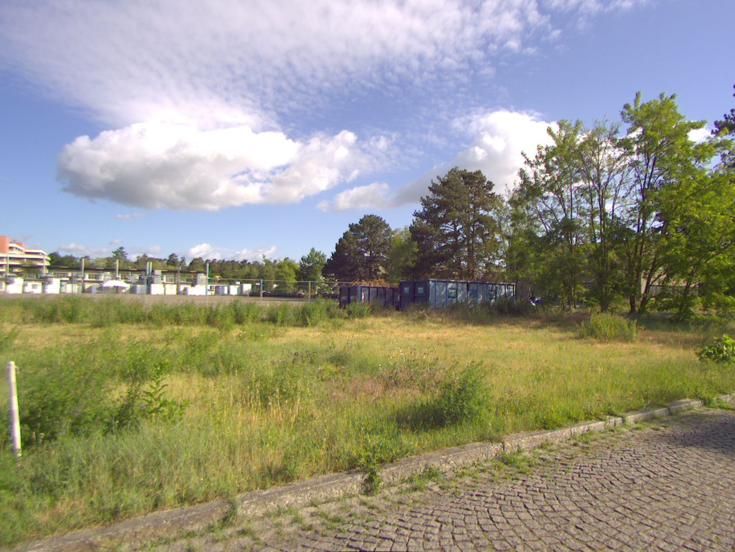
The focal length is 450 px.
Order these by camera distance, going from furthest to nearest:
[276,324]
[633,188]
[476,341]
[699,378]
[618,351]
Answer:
[633,188], [276,324], [476,341], [618,351], [699,378]

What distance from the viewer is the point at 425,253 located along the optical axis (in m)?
60.5

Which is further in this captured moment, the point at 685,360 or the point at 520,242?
the point at 520,242

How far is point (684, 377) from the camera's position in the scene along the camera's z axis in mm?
6983

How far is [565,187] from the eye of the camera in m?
24.7

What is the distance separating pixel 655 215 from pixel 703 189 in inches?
124

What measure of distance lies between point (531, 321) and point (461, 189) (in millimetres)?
46019

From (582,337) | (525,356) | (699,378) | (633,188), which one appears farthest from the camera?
(633,188)

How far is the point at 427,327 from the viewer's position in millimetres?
15672

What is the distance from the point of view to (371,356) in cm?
876

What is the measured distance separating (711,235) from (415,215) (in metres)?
43.7

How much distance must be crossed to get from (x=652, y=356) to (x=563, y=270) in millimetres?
13294

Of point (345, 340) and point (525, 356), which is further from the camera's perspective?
point (345, 340)

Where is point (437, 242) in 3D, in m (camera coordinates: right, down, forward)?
(9.52, -4.39, 61.42)

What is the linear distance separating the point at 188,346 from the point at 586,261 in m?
20.2

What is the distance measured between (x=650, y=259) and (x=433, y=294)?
401 inches

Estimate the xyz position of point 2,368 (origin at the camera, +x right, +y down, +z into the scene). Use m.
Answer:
(-5.26, 1.28, 6.60)

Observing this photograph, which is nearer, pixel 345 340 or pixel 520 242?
pixel 345 340

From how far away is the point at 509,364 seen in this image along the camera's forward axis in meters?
8.89

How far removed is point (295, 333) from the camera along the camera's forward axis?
13.3m

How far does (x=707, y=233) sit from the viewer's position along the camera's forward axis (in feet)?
58.0

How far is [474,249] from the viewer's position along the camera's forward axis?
6204 cm

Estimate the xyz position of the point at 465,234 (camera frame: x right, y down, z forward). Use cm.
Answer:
(1371, -557, 6293)
